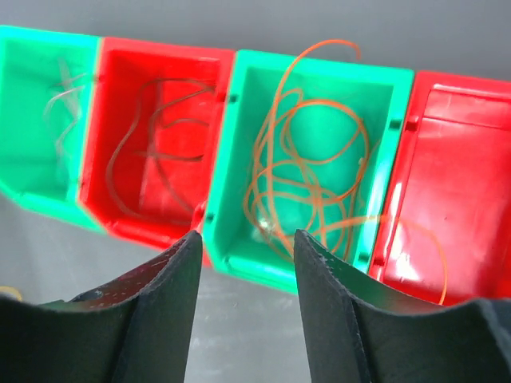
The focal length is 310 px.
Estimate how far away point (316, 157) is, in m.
0.285
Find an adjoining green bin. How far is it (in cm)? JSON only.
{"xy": [43, 135], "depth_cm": 34.2}
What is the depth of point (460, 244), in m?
0.257
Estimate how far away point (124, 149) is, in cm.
29.7
